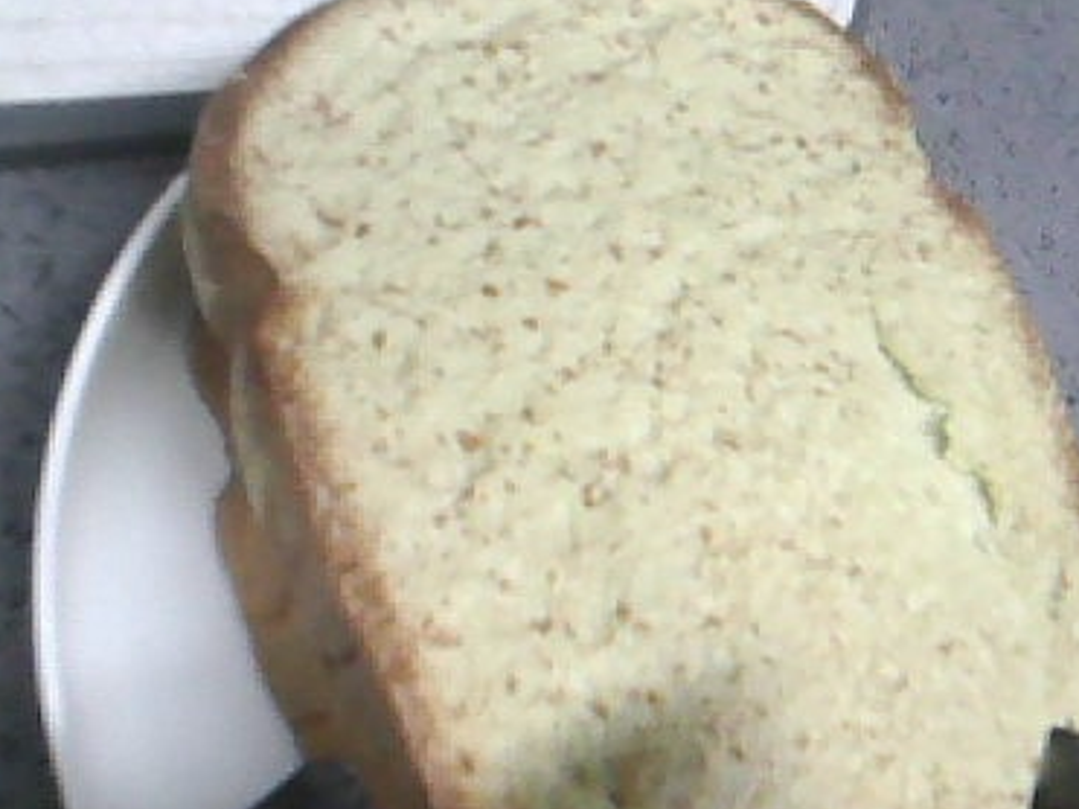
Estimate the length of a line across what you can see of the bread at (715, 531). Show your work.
Physical span ≈ 11.3 cm
Edge pixels: (294, 719), (1054, 381)
Span in pixels = √((1054 - 294)² + (719 - 381)²) = 832 px
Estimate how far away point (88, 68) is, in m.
0.182
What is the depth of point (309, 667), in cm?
17.6
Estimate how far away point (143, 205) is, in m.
0.190
